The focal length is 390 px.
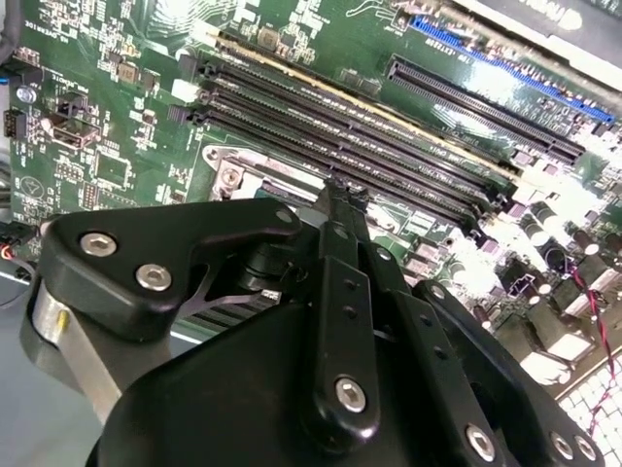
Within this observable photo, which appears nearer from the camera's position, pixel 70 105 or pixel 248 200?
pixel 248 200

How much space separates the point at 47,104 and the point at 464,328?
0.651 ft

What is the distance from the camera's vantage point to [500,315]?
0.219m

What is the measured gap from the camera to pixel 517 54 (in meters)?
0.089

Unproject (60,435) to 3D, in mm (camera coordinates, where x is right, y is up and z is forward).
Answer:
(-114, -93, 174)

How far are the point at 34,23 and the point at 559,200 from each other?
0.806ft

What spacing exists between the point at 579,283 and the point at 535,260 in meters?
0.026

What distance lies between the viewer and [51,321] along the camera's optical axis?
7.3cm

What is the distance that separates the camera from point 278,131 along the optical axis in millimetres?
174

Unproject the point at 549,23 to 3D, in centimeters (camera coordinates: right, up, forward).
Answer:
(5.4, 4.7, 8.6)

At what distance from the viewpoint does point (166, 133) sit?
0.180 metres

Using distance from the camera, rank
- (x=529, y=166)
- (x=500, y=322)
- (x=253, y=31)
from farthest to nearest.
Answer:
(x=500, y=322) > (x=529, y=166) > (x=253, y=31)

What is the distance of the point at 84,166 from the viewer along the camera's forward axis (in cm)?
19.2

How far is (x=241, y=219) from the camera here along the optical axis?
101mm

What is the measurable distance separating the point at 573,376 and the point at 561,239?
0.231 ft

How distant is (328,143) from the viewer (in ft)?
0.565

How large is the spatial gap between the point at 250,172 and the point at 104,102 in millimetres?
73

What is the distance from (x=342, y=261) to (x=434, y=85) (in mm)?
89

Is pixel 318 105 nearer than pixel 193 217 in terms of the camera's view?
No

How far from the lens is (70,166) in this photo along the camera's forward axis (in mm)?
193

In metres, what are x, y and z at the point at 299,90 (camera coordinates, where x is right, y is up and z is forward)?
(-0.004, 0.059, 0.161)

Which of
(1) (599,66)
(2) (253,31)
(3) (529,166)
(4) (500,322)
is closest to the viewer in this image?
(1) (599,66)

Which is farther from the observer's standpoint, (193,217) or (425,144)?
(425,144)
